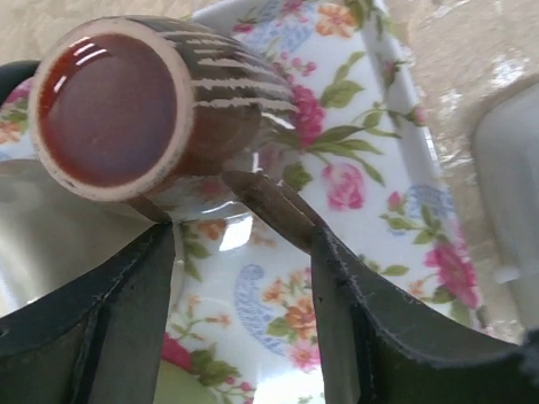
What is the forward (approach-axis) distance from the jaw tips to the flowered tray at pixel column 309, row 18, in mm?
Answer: ~82 mm
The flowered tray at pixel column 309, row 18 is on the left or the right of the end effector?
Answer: right
